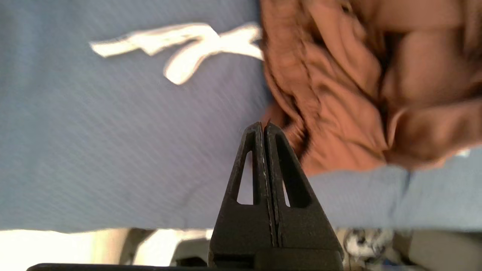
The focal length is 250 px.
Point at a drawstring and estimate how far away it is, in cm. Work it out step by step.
Location: (185, 63)
Endpoints: (173, 25), (183, 83)
Apparent size = √((183 - 173)² + (83 - 25)²) = 59 px
Real size ≈ 5.5 cm
Distance = focal length · real size / apparent size = 250 · 5.5 / 59 = 23.3 cm
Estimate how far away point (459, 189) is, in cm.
52.2
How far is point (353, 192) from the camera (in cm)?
40.2
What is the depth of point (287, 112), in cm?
24.2
